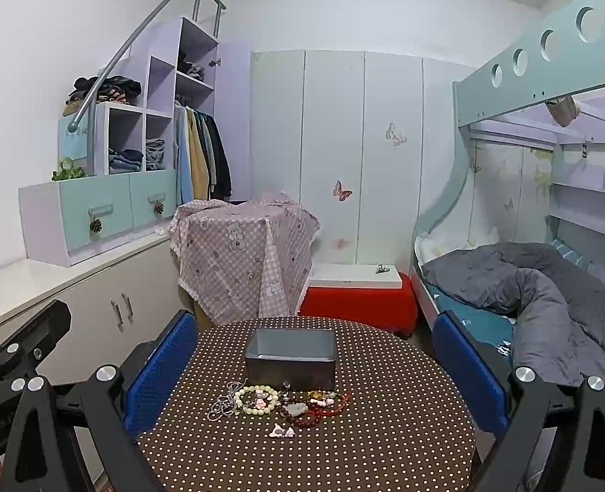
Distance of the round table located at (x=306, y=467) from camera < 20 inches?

Yes.

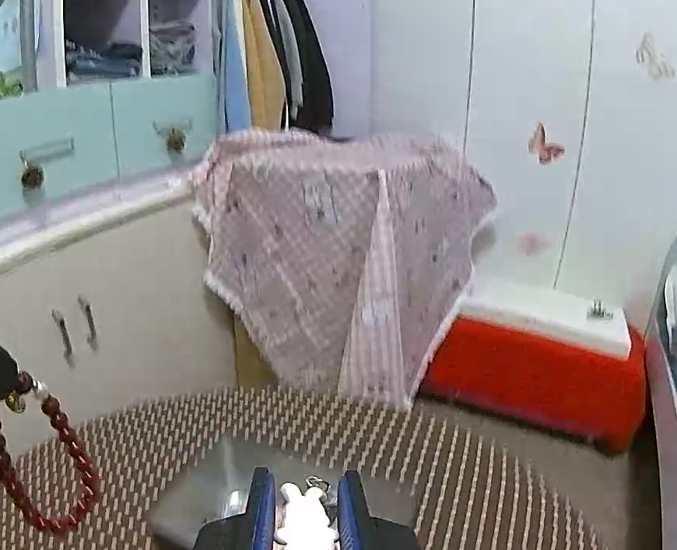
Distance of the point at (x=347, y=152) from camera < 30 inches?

No.

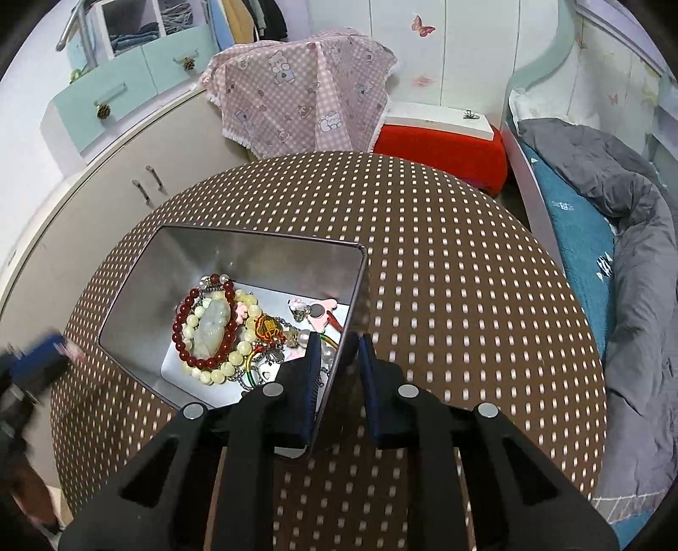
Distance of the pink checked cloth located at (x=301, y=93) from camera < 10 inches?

No.

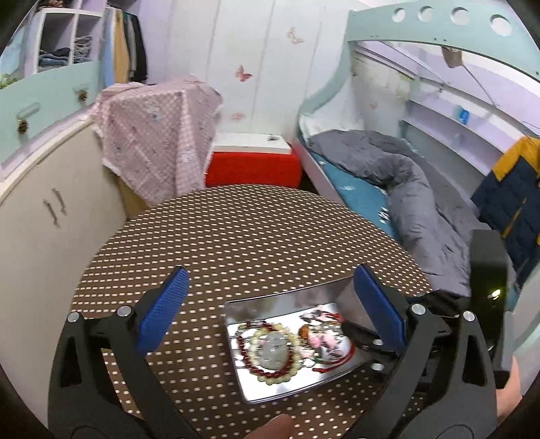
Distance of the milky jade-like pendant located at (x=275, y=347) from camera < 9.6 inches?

Yes.

